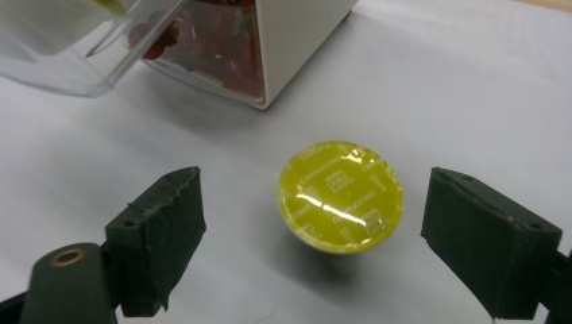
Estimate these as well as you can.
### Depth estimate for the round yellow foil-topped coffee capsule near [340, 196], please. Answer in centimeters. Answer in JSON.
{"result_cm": 12.1}

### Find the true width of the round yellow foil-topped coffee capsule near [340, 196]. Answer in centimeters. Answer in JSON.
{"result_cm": 5.2}

